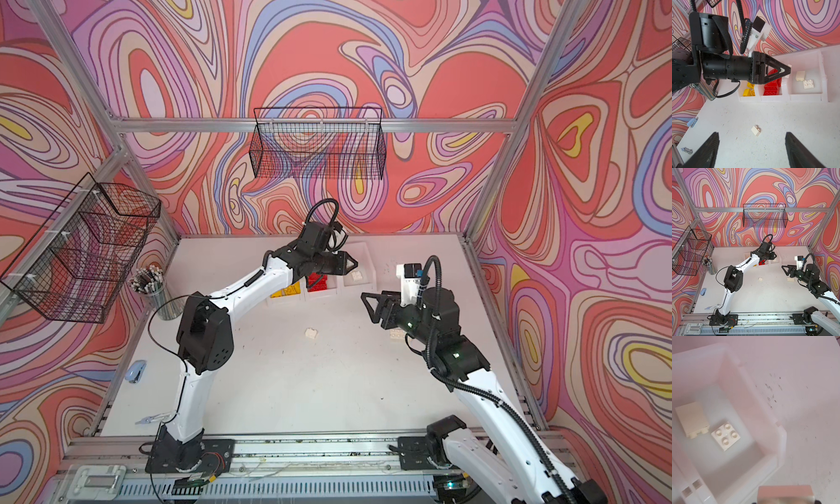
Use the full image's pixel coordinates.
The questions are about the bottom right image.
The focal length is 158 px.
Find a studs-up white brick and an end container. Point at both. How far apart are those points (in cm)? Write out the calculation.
Studs-up white brick: pixel (726, 435), depth ≈ 24.2 cm
End container: pixel (753, 389), depth ≈ 21.0 cm
Gap in the image plane ≈ 7.6 cm
Depth gap = 24.2 - 21.0 = 3.2 cm
Straight-line distance = √(gap in the image plane² + depth gap²) = √(7.6² + 3.2²) = 8.2 cm
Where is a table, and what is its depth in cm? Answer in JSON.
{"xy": [821, 408], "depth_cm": 37.3}
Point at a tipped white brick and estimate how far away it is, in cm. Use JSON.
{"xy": [692, 418], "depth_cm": 21.9}
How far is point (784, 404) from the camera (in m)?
0.327
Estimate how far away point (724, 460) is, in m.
0.239
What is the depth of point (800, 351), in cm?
39.5
